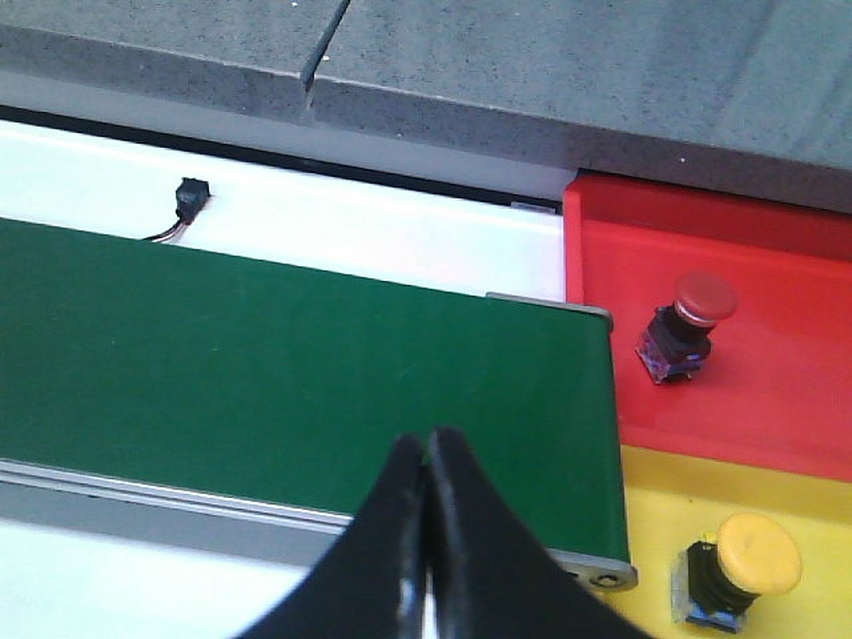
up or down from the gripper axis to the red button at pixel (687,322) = down
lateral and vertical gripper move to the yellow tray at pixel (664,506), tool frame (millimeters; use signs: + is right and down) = 138, 170
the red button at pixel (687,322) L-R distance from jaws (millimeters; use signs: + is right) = 160
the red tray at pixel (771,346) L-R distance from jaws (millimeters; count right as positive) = 248
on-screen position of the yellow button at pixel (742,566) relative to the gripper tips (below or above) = below
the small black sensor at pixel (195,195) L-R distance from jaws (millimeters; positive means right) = -174
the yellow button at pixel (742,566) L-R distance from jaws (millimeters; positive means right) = 138
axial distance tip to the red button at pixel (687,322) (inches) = 10.6
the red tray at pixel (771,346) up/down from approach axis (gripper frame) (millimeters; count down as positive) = 121
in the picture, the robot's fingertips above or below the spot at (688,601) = above
